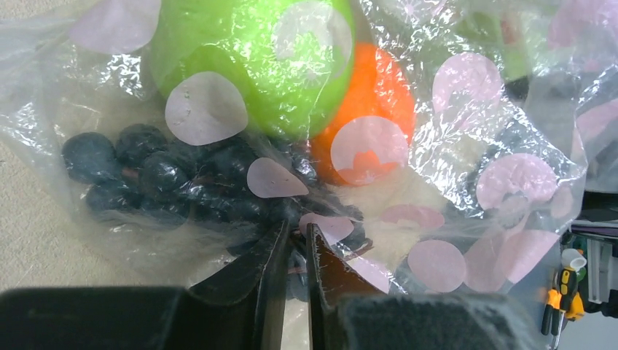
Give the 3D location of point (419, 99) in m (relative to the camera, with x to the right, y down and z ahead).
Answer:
(0.037, -0.027, 0.110)

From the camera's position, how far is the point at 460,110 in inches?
4.40

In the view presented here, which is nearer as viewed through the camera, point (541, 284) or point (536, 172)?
point (536, 172)

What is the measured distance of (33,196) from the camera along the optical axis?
11.3 cm

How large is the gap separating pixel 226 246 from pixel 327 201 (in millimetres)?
51

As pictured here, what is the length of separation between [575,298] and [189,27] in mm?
944

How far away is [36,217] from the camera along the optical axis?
11.4 centimetres

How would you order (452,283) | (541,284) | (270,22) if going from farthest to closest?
(541,284) > (452,283) > (270,22)

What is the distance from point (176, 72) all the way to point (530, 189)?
0.432 feet

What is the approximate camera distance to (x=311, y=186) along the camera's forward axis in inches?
4.57

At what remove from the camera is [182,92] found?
9.4 cm

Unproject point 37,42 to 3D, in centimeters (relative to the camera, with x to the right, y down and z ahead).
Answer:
(-9.3, -4.5, 10.5)

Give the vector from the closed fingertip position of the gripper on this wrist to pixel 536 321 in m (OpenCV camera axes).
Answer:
(0.449, 0.261, 0.465)

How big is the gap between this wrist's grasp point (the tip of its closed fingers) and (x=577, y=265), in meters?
0.86

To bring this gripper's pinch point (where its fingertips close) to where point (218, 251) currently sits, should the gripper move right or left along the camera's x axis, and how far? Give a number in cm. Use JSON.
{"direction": "left", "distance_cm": 3.6}

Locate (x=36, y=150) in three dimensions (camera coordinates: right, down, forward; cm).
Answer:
(-9.7, -0.9, 10.9)

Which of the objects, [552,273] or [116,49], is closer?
[116,49]

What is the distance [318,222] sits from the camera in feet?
0.45

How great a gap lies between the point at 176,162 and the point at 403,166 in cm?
7.8

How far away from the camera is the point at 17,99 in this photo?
10.3 cm

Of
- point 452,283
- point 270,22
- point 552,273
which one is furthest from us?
point 552,273

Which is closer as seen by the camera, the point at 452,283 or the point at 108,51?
the point at 108,51

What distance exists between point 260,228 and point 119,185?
54mm

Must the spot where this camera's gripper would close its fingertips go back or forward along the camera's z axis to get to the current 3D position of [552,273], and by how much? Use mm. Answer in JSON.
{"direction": "forward", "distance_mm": 539}

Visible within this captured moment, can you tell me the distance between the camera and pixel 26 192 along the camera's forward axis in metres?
0.11

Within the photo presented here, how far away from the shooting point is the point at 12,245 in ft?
0.36
